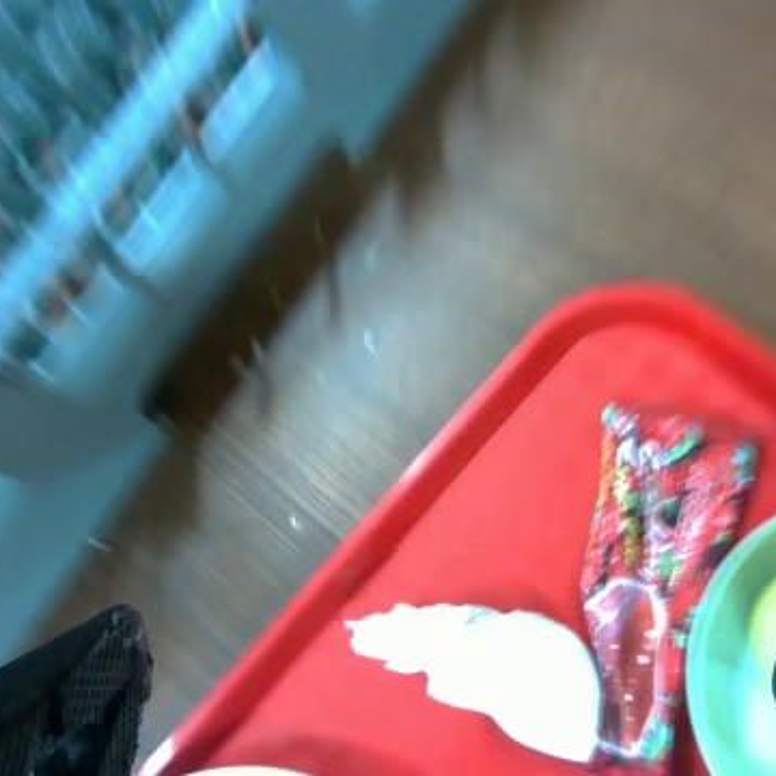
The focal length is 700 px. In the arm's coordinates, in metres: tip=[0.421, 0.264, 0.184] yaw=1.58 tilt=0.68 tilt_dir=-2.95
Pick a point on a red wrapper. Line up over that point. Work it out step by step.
Red wrapper: at (675, 455)
Where the gripper would land: (530, 586)
Gap right in the image ≈ 0.057 m
Gap up in the image ≈ 0.049 m
Image right, in the arm's axes = (cos(yaw), sin(yaw)) = (cos(1.58), sin(1.58)) = (-0.009, 1.000)
Image up, in the arm's axes = (-sin(yaw), cos(yaw)) = (-1.000, -0.009)
Move = gap right × image right + gap up × image up = 0.057 × (-0.009, 1.000) + 0.049 × (-1.000, -0.009) = (-0.050, 0.057) m
Target = tip + move = (0.421, 0.264) + (-0.050, 0.057) = (0.371, 0.321) m
Distance to move = √((-0.050)² + 0.057²) = 0.076 m
Already lined up (within 0.02 m)? 0.076 ≥ 0.02, so no
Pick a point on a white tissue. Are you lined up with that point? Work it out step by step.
White tissue: at (507, 667)
Where the gripper would land: (530, 586)
Gap right in the image ≈ -0.008 m
Gap up in the image ≈ -0.028 m
Image right, in the arm's axes = (cos(yaw), sin(yaw)) = (cos(1.58), sin(1.58)) = (-0.009, 1.000)
Image up, in the arm's axes = (-sin(yaw), cos(yaw)) = (-1.000, -0.009)
Move = gap right × image right + gap up × image up = -0.008 × (-0.009, 1.000) + (-0.028) × (-1.000, -0.009) = (0.028, -0.008) m
Target = tip + move = (0.421, 0.264) + (0.028, -0.008) = (0.449, 0.256) m
Distance to move = √(0.028² + (-0.008)²) = 0.029 m
Lined up (within 0.02 m)? 0.029 ≥ 0.02, so no
